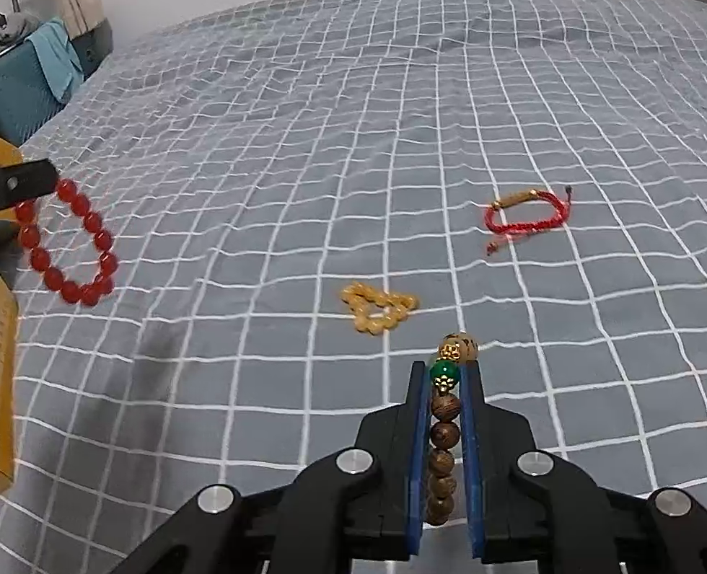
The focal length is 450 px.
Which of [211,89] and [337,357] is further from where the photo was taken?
[211,89]

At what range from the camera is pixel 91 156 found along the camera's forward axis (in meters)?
0.673

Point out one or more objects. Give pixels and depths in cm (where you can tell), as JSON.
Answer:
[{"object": "grey checked bedspread", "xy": [654, 339], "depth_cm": 23.9}, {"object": "brown wooden bead bracelet", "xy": [443, 440]}, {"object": "red cord bracelet", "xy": [528, 213]}, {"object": "yellow bead bracelet", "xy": [378, 308]}]

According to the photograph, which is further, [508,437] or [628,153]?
[628,153]

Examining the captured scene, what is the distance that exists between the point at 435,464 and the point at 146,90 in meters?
1.038

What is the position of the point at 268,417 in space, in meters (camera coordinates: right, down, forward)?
(-0.054, 0.079, 0.261)

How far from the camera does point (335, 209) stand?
398 millimetres

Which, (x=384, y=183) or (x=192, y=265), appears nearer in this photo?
(x=192, y=265)

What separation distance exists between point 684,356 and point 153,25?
1.458 m

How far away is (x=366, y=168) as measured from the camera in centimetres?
44.3

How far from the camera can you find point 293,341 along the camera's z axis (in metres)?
0.298

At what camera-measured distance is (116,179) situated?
1.852 feet

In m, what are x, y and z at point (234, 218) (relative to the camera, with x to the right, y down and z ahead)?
(-0.117, -0.064, 0.418)

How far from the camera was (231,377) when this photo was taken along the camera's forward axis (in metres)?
0.286

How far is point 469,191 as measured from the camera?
0.383 m

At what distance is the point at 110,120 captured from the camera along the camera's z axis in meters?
0.784

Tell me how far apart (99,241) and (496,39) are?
30.24 inches

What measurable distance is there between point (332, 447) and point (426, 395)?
156 mm
